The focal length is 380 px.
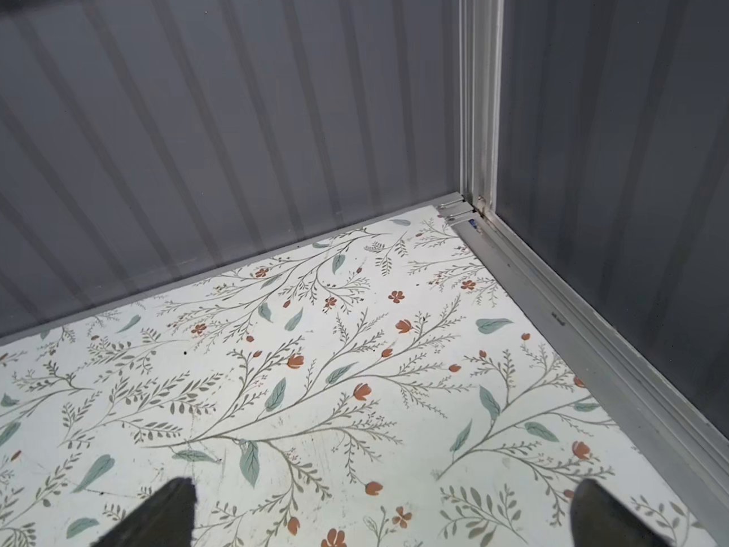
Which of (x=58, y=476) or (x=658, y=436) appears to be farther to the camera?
(x=58, y=476)

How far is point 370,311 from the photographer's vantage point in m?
0.383

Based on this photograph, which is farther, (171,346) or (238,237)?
(238,237)

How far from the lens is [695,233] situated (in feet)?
0.835

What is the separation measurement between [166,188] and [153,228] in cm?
5.4

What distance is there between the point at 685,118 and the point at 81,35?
1.614 feet

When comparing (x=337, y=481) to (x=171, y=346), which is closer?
(x=337, y=481)

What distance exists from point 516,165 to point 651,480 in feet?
1.104

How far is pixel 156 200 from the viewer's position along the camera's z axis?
0.457 m

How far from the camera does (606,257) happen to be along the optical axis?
0.344 meters

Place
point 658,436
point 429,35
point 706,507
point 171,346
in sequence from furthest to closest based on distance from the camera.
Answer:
point 429,35 → point 171,346 → point 658,436 → point 706,507

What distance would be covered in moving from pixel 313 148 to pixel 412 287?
204 millimetres

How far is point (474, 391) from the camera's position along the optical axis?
0.297 m

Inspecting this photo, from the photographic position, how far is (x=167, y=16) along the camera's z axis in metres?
0.368

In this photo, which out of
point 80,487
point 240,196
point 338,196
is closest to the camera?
point 80,487

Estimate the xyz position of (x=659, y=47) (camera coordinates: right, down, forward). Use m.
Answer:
(0.196, -0.141, 0.246)

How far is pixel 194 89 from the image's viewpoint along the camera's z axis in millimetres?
405

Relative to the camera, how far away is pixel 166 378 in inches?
14.63

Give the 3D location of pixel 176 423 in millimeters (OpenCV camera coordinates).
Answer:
(-160, 121, 332)

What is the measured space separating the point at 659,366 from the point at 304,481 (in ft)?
1.015

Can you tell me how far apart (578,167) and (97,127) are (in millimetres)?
477

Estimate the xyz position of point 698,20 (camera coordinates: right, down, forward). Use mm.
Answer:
(198, -140, 218)

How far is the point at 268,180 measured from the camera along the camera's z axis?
47.8 centimetres
